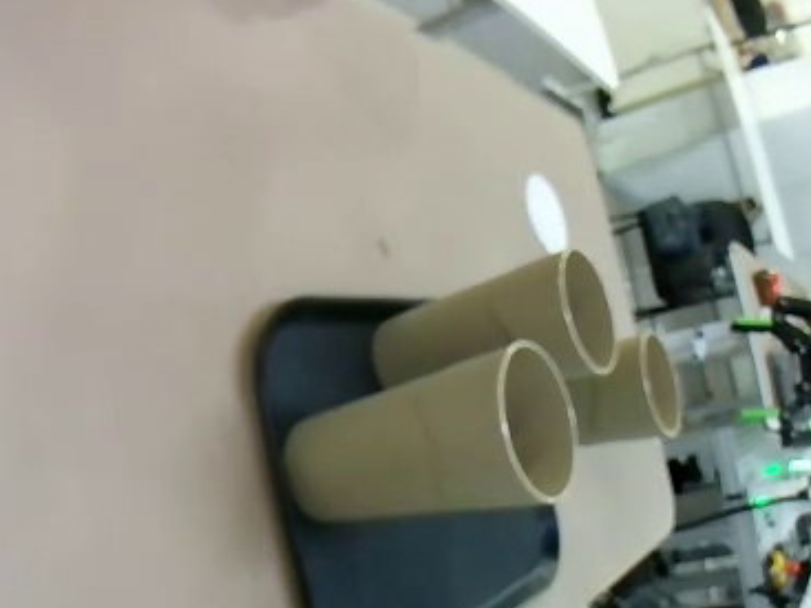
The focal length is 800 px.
Q1. would the tan cup near column 469, row 436 be more than 6 inches across
1. Yes
2. No
A1. 2. No

Q2. how long is the tan cup near column 469, row 436 actually, not in the image
1. 13.5 inches
2. 6.6 inches
3. 3.3 inches
A2. 2. 6.6 inches

